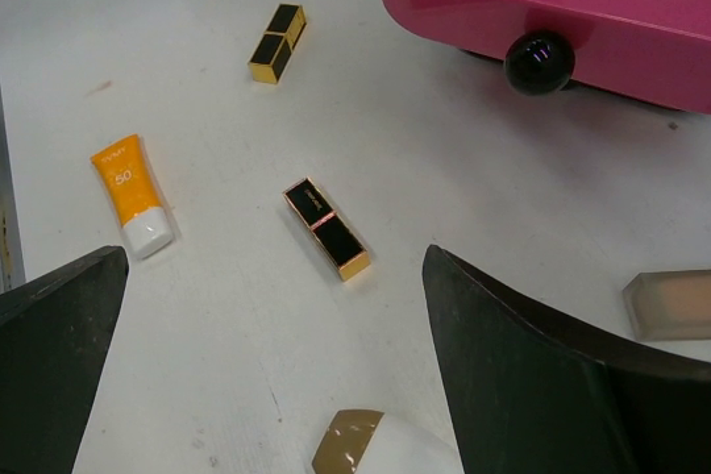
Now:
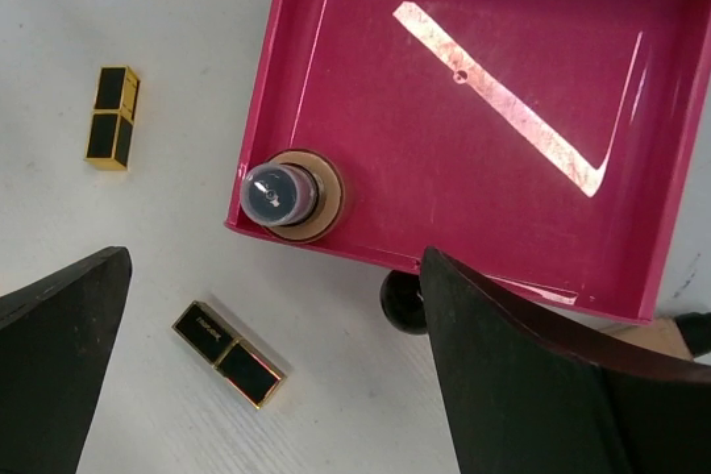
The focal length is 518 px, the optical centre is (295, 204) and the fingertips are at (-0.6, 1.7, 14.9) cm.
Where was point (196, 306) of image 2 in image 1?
[308, 181]
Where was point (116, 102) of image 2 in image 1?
[284, 28]
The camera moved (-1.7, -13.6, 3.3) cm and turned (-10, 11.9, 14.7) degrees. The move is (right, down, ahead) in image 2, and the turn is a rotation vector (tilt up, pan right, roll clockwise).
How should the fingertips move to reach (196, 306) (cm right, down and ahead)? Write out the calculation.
Same point in image 1: (308, 181)
Lens distortion: small
Without the rotation = (308, 181) rotated by (10, -11.9, -14.7) degrees = (181, 100)
Disparity in y = 100 - 306 = -206 px
Pixels from centre = 100 - 204 = -104 px
Depth = (focal length * move down - pixels from centre * move ahead) / disparity = (518 * (-13.6) - (-104) * 3.3) / (-206) = (-7044.8 - (-343.2)) / (-206) = -6701.6 / (-206) = 32.5 cm
Right of the camera = (x - centre x) * depth / focal length = (196 - 295) * 32.5 / 518 = -6.2 cm
Down from the camera = (y - centre y) * depth / focal length = (306 - 204) * 32.5 / 518 = 6.4 cm
From the fingertips = (right, down, depth) - fingertips = (-6.2, 6.4, 32.5) - (-0.6, 1.7, 14.9) = (-5.6, 4.7, 17.6) cm
Would closing now pinch that exact spot? no
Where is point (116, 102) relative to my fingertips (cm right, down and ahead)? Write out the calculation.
Same point in image 1: (284, 28)
Lens distortion: small
Without the rotation = (284, 28) rotated by (10, -11.9, -14.7) degrees = (107, -64)
Disparity in y = -64 - 102 = -166 px
Pixels from centre = -64 - 204 = -268 px
Depth = (focal length * move down - pixels from centre * move ahead) / disparity = (518 * (-13.6) - (-268) * 3.3) / (-166) = (-7044.8 - (-884.4)) / (-166) = -6160.4 / (-166) = 37.1 cm
Right of the camera = (x - centre x) * depth / focal length = (116 - 295) * 37.1 / 518 = -12.8 cm
Down from the camera = (y - centre y) * depth / focal length = (102 - 204) * 37.1 / 518 = -7.3 cm
From the fingertips = (right, down, depth) - fingertips = (-12.8, -7.3, 37.1) - (-0.6, 1.7, 14.9) = (-12.2, -9.0, 22.2) cm
Would closing now pinch that exact spot? no
